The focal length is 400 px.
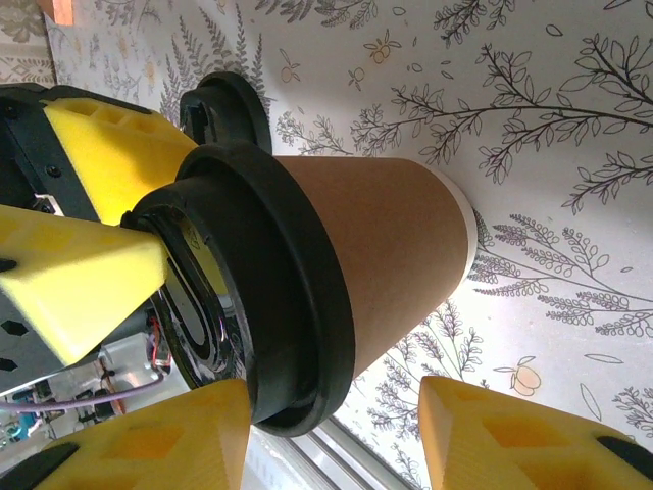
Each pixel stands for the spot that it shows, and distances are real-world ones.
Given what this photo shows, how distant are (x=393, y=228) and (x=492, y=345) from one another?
0.283 ft

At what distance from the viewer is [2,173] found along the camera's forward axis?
0.498 feet

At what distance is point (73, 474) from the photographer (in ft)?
0.18

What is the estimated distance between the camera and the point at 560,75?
0.12 m

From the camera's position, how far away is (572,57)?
12.1 centimetres

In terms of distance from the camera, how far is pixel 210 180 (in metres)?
0.10

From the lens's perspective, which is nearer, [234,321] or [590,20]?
[234,321]

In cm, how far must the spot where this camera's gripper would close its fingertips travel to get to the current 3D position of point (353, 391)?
15.8

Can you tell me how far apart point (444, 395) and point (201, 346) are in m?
0.07

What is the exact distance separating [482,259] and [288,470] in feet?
0.88

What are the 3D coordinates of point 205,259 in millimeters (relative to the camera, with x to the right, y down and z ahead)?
(-31, 4, 99)

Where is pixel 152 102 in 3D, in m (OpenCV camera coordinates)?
(-0.154, -0.123, 0.344)

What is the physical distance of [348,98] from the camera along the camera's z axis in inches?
7.42

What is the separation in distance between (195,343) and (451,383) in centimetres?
7.1

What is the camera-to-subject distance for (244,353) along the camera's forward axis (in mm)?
91

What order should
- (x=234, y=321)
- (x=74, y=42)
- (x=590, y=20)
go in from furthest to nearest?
(x=74, y=42)
(x=590, y=20)
(x=234, y=321)

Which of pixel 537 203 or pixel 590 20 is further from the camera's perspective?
pixel 537 203

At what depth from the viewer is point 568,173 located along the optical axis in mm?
130

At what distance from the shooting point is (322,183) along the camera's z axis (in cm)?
10.5

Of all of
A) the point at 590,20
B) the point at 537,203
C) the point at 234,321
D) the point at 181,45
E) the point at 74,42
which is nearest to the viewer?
the point at 234,321

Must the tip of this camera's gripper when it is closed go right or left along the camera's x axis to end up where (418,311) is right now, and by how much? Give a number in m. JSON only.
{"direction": "right", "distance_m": 0.027}

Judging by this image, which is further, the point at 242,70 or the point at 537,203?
the point at 242,70

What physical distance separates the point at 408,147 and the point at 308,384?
11.3 centimetres

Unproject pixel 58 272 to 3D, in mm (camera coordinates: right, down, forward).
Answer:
(-66, 7, 96)

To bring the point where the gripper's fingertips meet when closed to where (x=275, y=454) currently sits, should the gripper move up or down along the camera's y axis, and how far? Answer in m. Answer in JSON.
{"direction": "down", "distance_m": 0.145}

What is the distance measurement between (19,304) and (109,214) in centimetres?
9.2

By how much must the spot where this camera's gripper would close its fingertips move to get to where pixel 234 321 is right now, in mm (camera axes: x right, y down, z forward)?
(-24, -17, 2)
